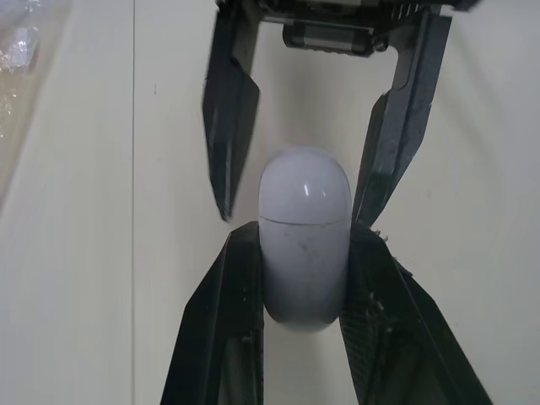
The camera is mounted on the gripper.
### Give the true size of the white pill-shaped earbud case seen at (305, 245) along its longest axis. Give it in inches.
That's around 1.6 in.

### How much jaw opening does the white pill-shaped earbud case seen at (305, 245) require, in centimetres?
About 2.0 cm across.

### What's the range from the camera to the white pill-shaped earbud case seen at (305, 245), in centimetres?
It's 6.9 cm away.

